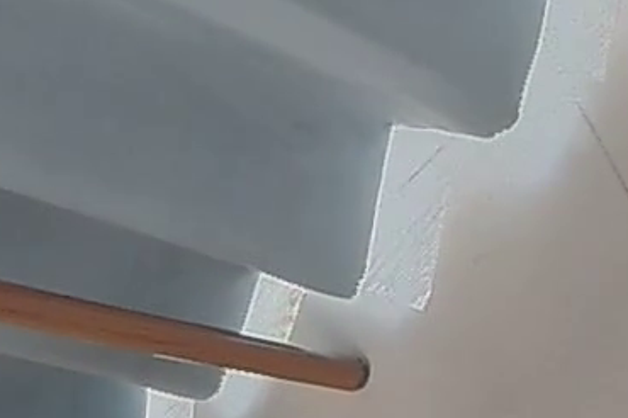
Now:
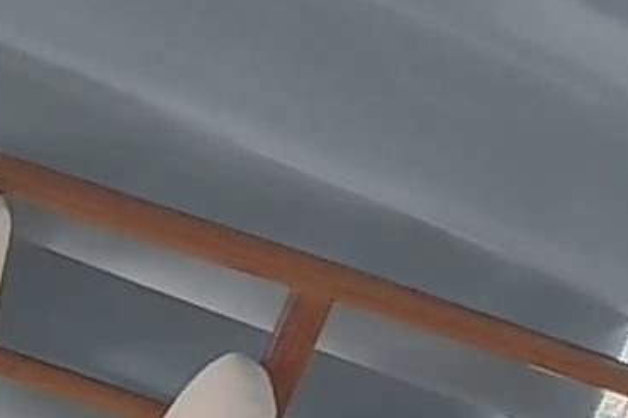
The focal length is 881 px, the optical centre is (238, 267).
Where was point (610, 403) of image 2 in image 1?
[223, 371]
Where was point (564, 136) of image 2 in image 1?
[142, 81]
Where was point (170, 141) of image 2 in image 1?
out of view
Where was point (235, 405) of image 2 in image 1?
out of view
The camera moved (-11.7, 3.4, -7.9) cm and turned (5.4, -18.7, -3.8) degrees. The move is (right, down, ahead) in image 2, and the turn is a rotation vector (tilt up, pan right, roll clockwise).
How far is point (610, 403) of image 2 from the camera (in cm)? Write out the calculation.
Match in image 1: (223, 371)
Lens distortion: too large to triangulate
Estimated depth ≈ 84.8 cm
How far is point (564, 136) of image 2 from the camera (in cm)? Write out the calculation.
Match in image 1: (142, 81)
Lens distortion: too large to triangulate
Estimated depth ≈ 64.0 cm
